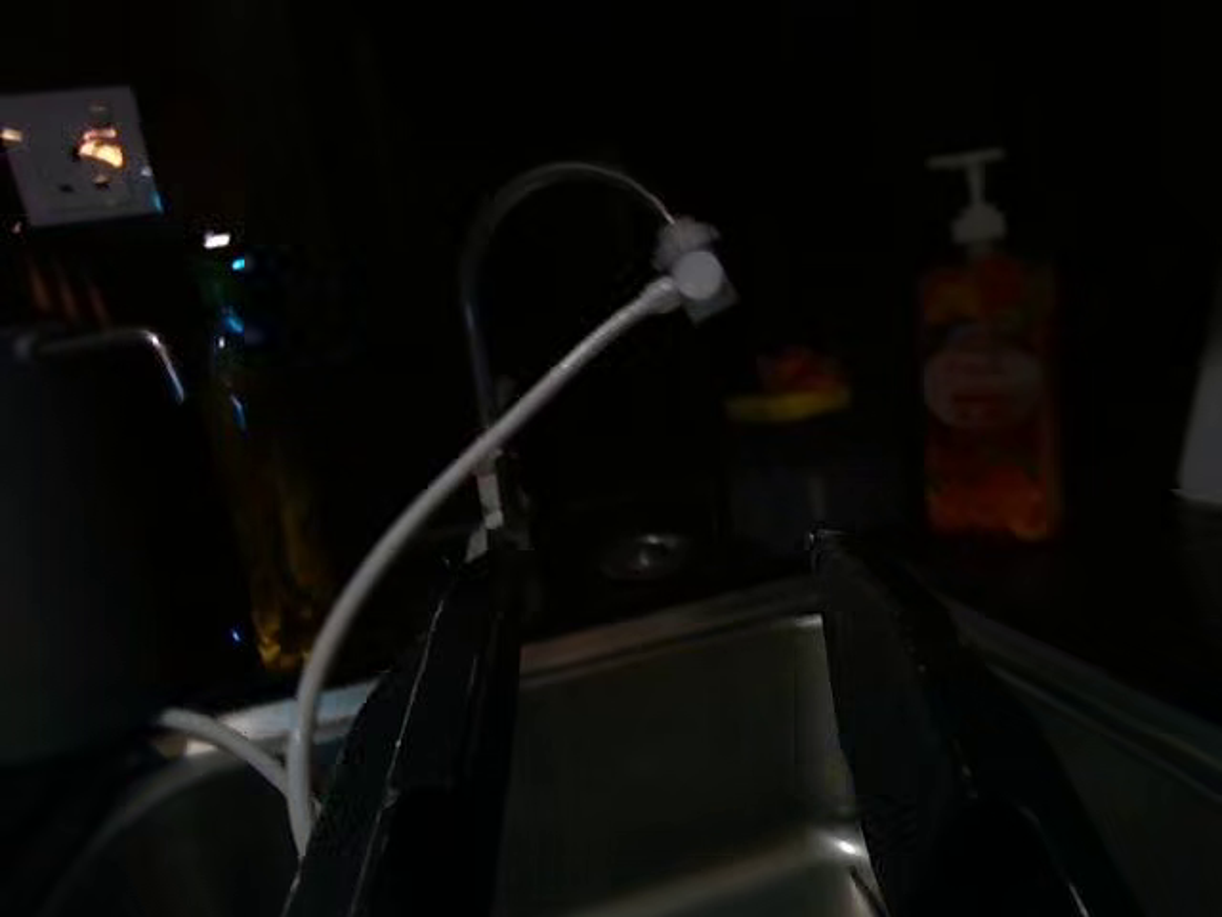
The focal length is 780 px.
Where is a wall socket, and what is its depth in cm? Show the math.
Location: (73, 144)
Opposite edges: (71, 90), (86, 221)
Apparent size = √((86 - 71)² + (221 - 90)²) = 132 px
Physical size ≈ 8.5 cm
Depth = focal length × physical size / apparent size = 780 × 8.5 / 132 = 50.2 cm
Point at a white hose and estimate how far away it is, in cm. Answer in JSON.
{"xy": [659, 297], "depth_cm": 46.6}
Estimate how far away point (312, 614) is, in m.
0.53
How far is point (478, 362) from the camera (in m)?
0.55
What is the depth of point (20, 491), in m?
0.42
